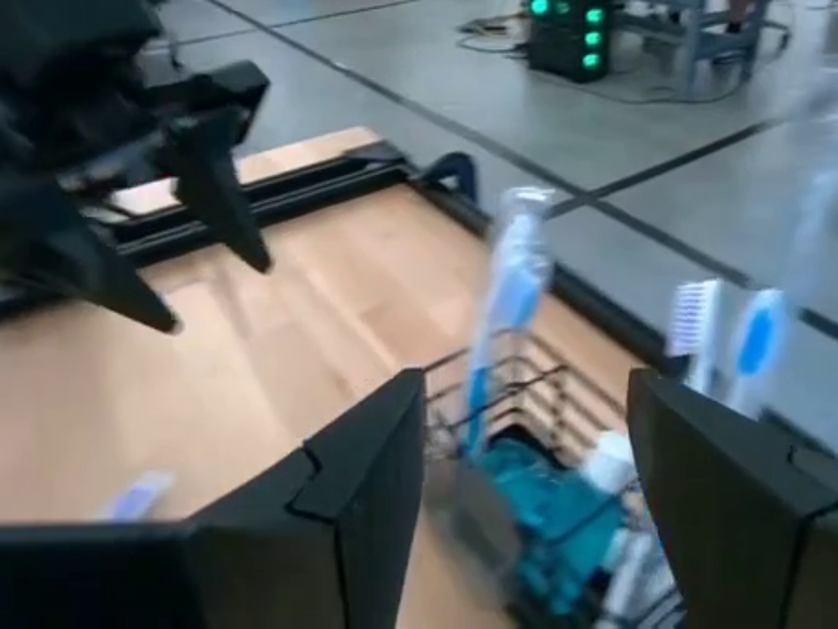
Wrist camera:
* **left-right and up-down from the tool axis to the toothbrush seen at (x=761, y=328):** 88 millimeters right, 29 millimeters down
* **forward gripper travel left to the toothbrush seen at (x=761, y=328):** 95 millimeters
